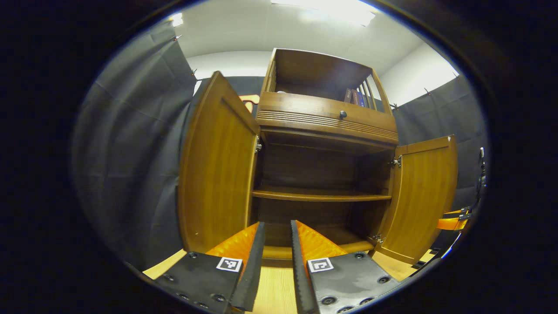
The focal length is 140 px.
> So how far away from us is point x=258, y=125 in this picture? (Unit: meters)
around 0.404 m
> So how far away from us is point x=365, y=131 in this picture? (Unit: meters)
around 0.423 m
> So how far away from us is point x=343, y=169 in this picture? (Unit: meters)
around 0.747 m
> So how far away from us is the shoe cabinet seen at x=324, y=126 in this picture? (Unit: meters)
around 0.421 m
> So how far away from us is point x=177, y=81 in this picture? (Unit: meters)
around 0.646 m
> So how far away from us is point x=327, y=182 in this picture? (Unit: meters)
around 0.746 m
